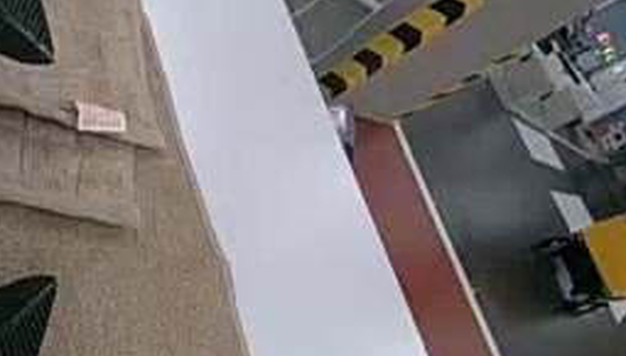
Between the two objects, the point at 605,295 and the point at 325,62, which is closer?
the point at 325,62

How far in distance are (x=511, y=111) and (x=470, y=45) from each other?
4.64 metres

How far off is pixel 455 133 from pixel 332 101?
6.795 ft

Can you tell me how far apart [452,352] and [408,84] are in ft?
4.22

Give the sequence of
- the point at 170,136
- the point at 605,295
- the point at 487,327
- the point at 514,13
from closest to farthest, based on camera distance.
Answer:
the point at 170,136 < the point at 514,13 < the point at 487,327 < the point at 605,295

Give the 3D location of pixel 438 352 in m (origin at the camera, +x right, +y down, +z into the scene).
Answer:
(0.552, 0.782, 2.481)

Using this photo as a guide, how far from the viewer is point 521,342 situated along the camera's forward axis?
3375 mm

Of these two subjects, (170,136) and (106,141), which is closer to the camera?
(106,141)

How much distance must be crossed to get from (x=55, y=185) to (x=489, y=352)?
3026 mm

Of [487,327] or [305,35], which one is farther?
[487,327]

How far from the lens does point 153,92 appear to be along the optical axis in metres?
0.33

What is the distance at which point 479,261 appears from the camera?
3434mm

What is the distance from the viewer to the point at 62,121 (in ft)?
0.80

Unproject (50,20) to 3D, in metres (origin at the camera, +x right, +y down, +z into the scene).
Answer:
(-0.143, -0.085, 0.273)

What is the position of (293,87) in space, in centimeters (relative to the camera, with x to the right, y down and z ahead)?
(-2.0, -8.6, 50.2)

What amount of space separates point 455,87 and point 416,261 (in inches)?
36.60

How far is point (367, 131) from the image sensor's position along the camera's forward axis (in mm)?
2893

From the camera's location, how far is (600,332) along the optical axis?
16.540ft

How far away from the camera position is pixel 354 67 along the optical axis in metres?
2.35

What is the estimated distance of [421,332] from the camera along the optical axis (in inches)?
95.90

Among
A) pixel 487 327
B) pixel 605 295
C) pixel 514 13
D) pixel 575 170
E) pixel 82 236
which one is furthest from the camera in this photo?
pixel 575 170

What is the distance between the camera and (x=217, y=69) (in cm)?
41.9

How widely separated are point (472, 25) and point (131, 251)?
2.29m
